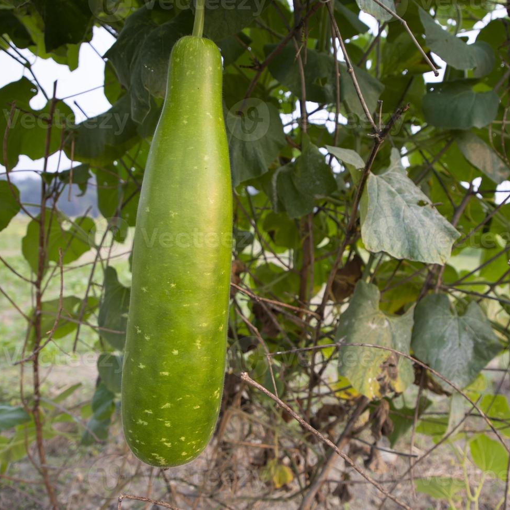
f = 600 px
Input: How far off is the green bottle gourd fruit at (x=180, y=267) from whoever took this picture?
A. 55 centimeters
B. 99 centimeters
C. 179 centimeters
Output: A
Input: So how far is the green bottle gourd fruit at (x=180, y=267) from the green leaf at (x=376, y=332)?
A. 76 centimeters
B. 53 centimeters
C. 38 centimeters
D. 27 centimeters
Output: C
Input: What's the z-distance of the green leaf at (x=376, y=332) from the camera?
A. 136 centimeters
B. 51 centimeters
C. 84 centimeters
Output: C
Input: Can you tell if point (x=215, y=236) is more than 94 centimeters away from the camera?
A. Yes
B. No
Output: B
